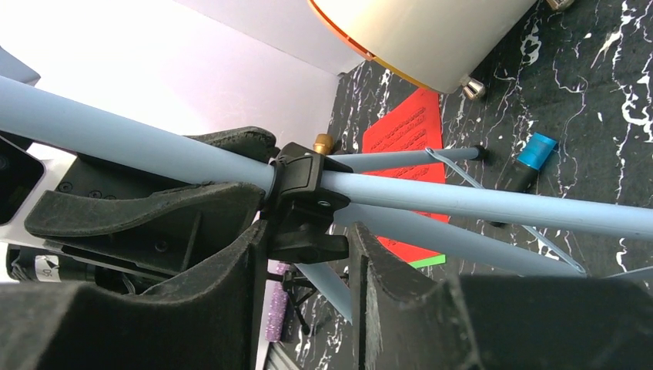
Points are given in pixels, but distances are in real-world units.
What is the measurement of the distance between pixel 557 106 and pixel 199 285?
39.3 cm

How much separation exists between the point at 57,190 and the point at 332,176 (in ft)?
0.49

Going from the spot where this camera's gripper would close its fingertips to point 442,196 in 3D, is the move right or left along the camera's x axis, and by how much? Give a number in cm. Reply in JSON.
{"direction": "right", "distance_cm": 5.6}

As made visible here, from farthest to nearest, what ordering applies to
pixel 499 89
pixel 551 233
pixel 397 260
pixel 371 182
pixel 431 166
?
pixel 431 166 > pixel 499 89 > pixel 551 233 > pixel 371 182 > pixel 397 260

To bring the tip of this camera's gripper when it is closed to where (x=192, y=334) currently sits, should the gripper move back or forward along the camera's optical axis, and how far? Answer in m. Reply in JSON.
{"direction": "back", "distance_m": 0.089}

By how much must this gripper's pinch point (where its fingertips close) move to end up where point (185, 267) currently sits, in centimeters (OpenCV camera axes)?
(-6.6, 2.4, 2.5)

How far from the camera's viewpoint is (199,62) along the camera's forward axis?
0.80 m

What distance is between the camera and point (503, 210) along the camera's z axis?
0.453 feet

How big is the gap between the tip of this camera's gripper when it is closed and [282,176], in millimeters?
26

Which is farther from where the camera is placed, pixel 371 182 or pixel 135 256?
pixel 135 256

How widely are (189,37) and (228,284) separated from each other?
86.8 centimetres

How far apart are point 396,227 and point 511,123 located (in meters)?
0.29

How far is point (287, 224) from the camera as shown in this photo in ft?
0.49

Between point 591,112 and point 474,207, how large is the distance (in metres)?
0.27

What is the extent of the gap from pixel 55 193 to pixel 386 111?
56.9 centimetres

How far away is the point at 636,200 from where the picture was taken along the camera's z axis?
10.36 inches

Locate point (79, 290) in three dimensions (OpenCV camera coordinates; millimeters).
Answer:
(-28, 12, 38)

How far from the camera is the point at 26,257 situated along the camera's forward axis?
0.710ft

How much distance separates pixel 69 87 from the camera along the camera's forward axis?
68.3 centimetres

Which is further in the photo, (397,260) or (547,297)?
(397,260)

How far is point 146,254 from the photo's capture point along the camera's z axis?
174mm

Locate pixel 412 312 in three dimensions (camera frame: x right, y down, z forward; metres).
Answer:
(0.011, 0.017, 0.045)

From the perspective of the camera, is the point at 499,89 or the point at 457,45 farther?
the point at 499,89

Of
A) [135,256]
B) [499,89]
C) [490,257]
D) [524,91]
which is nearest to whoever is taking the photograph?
[135,256]

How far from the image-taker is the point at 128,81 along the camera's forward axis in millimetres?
731

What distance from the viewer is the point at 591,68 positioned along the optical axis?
0.32m

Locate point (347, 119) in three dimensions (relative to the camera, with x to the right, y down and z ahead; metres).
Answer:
(0.049, -0.164, 0.802)
